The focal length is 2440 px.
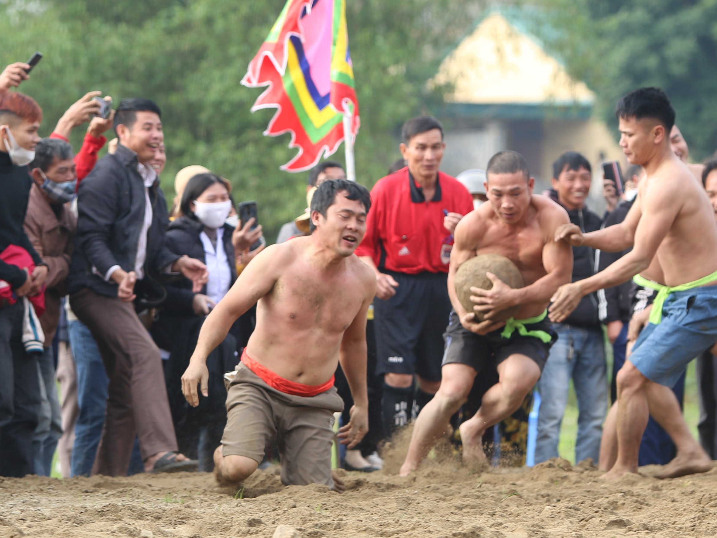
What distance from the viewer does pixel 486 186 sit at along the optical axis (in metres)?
14.8

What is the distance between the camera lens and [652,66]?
191ft

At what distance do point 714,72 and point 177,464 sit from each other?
147ft

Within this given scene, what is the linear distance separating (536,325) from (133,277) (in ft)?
8.41

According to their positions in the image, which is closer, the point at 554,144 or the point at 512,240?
the point at 512,240

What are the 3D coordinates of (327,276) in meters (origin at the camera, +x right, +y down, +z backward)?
(-0.17, 0.04, -13.01)

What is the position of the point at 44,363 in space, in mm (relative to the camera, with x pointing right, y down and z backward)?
(-2056, 617, -15927)

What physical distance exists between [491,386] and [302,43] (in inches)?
186

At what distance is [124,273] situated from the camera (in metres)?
15.4

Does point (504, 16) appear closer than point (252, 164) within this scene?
No

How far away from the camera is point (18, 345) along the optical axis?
15.3 metres

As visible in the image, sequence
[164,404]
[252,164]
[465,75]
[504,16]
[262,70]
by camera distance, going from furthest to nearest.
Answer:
[504,16], [465,75], [252,164], [262,70], [164,404]

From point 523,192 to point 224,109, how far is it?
24.9m

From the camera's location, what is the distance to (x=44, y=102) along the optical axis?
131ft

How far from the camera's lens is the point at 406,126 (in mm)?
17216

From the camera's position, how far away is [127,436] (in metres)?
16.3

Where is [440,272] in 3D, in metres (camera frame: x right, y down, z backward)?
(0.58, 0.03, -17.17)

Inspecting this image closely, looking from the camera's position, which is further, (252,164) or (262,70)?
(252,164)

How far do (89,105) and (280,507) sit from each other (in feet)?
18.4

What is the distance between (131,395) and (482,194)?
4637 millimetres

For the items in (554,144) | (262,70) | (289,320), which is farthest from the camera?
(554,144)

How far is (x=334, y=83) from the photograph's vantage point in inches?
764

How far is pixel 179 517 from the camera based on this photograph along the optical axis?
11.0 metres
